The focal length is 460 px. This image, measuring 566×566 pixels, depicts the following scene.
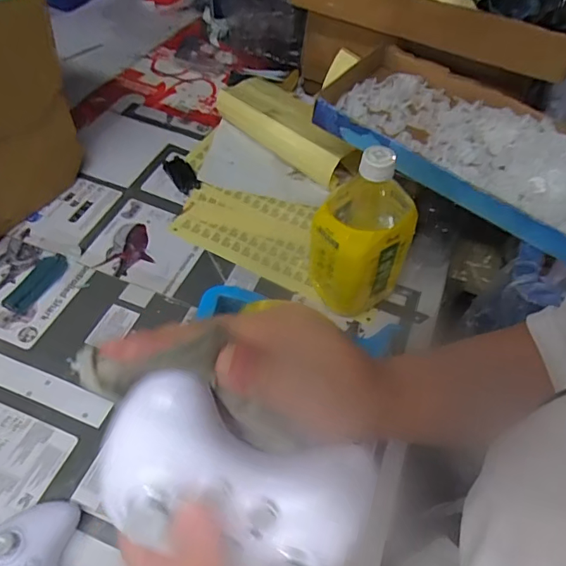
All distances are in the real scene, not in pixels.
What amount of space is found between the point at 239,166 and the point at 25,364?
0.377 m

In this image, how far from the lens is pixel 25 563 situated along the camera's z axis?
0.354 m

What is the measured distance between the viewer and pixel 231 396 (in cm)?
18.9

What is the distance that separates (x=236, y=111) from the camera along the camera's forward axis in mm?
689

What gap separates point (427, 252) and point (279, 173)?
0.243 meters

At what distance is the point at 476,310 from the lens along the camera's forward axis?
1.815 ft

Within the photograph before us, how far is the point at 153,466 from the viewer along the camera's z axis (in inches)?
6.70

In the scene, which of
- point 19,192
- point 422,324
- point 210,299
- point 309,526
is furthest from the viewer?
point 19,192

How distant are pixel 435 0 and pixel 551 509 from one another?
0.584m

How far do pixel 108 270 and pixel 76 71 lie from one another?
476 millimetres

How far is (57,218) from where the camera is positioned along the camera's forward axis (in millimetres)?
618

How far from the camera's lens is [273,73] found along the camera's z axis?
0.810 meters

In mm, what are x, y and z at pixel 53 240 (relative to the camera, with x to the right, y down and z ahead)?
(-290, -53, 593)

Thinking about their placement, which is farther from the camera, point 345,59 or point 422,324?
point 345,59

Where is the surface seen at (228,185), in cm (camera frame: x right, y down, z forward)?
(-7.8, -13.9, 66.7)

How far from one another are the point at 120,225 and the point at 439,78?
473 mm

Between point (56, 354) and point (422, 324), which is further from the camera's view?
point (422, 324)

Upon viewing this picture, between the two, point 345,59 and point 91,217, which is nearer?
point 91,217

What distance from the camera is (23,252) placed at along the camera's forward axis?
581 millimetres

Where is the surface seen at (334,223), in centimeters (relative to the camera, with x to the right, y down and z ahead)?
(5.0, -5.7, 44.4)

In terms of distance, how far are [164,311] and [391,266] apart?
0.261 meters

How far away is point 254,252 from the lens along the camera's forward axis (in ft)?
1.986

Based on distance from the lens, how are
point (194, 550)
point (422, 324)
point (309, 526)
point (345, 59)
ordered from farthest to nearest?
point (345, 59)
point (422, 324)
point (309, 526)
point (194, 550)
